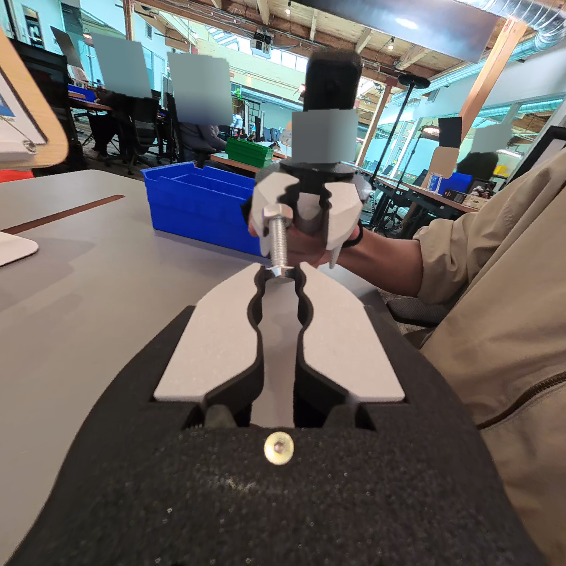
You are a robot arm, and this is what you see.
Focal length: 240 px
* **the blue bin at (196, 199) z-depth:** 41 cm
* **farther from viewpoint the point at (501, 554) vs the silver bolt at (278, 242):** The silver bolt at (278, 242)
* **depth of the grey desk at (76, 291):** 27 cm
